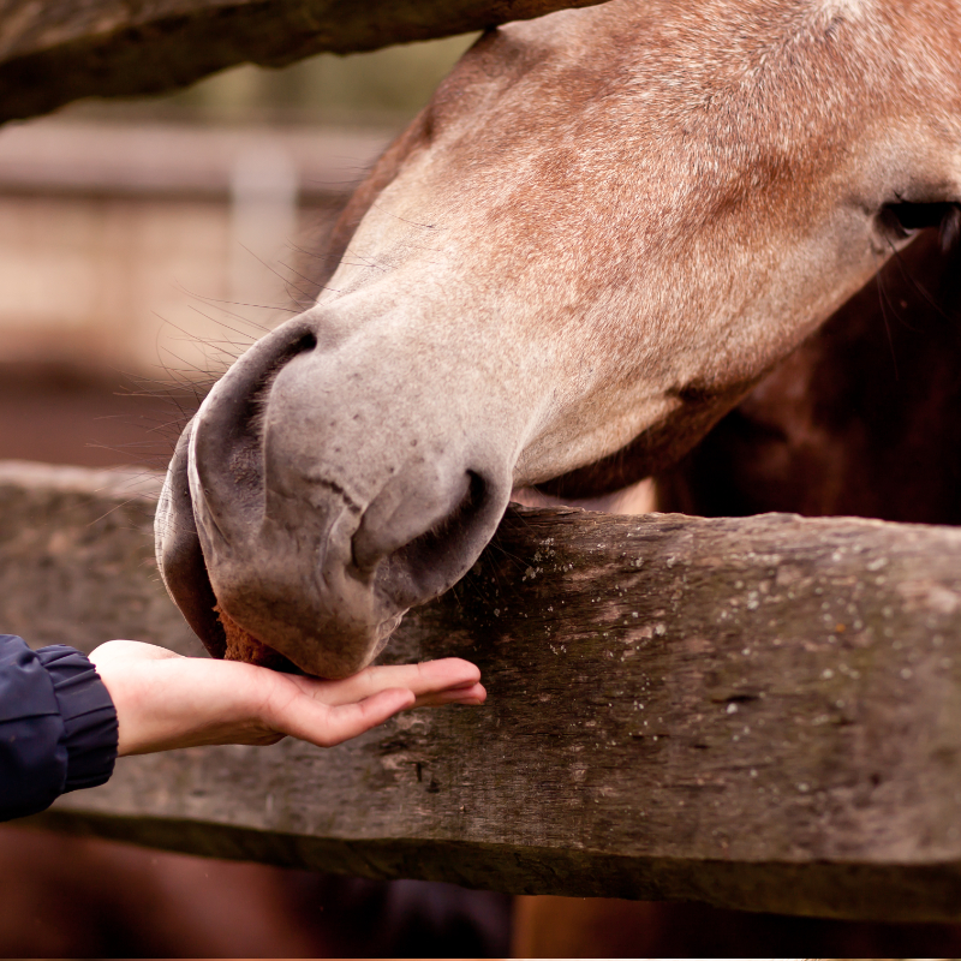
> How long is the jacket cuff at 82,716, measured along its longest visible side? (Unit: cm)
7.0
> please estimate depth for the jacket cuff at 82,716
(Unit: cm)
77.0
